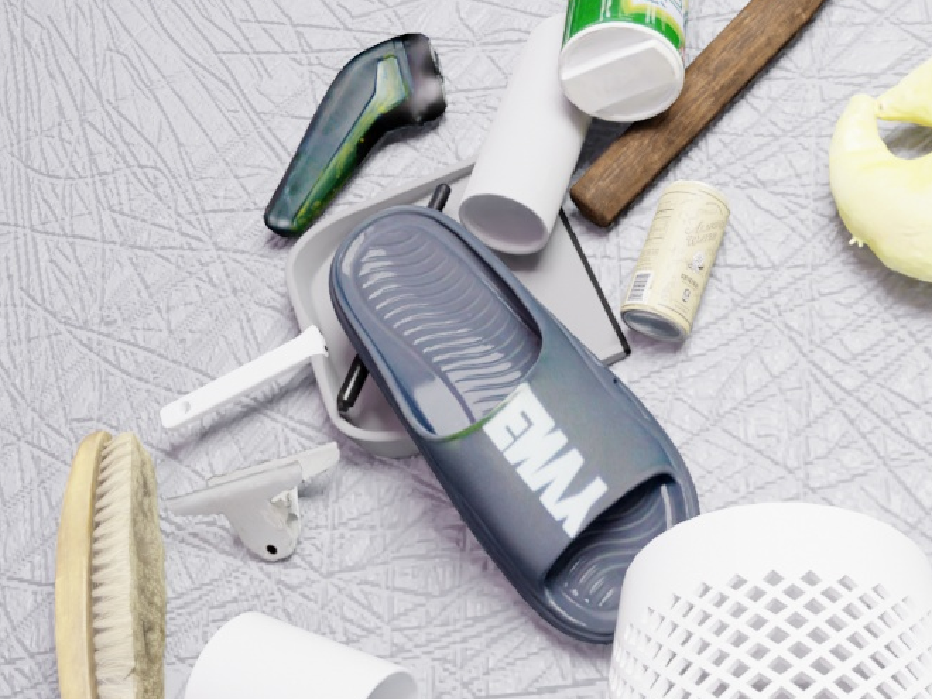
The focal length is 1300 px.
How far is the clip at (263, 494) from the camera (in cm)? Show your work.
Endpoints: (165, 507), (340, 454)
True size ~ 10.1 cm
Apparent size = sqrt((340 - 165)**2 + (507 - 454)**2) = 183 px
Distance from the camera = focal length * true size / apparent size = 1300 * 10.1 / 183 = 71.7 cm
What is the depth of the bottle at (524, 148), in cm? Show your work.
Endpoints: (563, 15), (478, 238)
True size ~ 13.8 cm
Apparent size = sqrt((563 - 478)**2 + (238 - 15)**2) = 239 px
Distance from the camera = focal length * true size / apparent size = 1300 * 13.8 / 239 = 75.1 cm
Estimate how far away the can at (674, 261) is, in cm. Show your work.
Endpoints: (702, 182), (648, 337)
True size ~ 8.8 cm
Apparent size = sqrt((702 - 648)**2 + (337 - 182)**2) = 164 px
Distance from the camera = focal length * true size / apparent size = 1300 * 8.8 / 164 = 69.8 cm
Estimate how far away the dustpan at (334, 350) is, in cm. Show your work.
Endpoints: (164, 428), (580, 241)
True size ~ 26.0 cm
Apparent size = sqrt((580 - 164)**2 + (428 - 241)**2) = 456 px
Distance from the camera = focal length * true size / apparent size = 1300 * 26.0 / 456 = 74.1 cm
